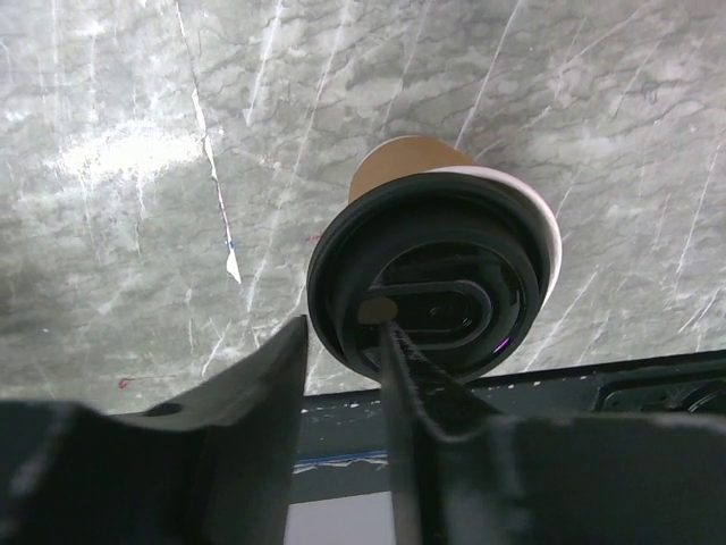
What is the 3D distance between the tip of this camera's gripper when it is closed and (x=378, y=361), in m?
0.024

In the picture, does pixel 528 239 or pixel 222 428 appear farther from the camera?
pixel 528 239

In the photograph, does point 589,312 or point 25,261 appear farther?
point 589,312

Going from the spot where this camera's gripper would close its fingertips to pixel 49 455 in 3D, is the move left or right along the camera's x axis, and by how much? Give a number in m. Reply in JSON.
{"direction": "left", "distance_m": 0.016}

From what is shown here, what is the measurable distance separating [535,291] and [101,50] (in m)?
0.210

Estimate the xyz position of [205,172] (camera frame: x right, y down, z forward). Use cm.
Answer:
(-8.1, -5.4, 23.0)

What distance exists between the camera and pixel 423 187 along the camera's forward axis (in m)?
0.138

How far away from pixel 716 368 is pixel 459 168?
345mm

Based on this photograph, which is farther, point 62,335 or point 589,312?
point 589,312

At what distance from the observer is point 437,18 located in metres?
0.202

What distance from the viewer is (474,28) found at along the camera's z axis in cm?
20.6

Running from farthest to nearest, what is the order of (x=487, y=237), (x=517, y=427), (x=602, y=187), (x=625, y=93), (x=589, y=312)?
(x=589, y=312) → (x=602, y=187) → (x=625, y=93) → (x=487, y=237) → (x=517, y=427)

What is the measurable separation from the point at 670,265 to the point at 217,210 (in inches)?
11.51

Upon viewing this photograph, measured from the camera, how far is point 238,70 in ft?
0.676

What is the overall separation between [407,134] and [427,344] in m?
0.121

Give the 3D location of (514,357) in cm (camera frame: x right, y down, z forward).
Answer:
(11.2, 6.0, 32.6)

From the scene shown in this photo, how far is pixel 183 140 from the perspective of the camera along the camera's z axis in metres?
0.220

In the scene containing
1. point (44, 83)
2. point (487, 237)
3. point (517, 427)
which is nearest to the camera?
point (517, 427)

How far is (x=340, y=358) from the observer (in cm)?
16.8

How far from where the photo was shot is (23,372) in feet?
0.949

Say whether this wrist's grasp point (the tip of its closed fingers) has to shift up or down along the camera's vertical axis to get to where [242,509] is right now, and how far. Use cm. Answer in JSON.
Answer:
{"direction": "down", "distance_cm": 1.9}

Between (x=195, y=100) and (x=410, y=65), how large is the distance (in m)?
0.104

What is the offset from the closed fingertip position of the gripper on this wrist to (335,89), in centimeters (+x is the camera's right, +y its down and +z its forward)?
(-0.7, -10.8, 6.5)

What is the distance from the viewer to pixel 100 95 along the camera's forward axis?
0.206 meters

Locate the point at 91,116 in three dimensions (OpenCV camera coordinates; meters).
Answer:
(-0.129, -0.076, 0.210)

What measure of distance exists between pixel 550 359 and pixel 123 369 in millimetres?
305

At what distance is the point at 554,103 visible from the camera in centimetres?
22.9
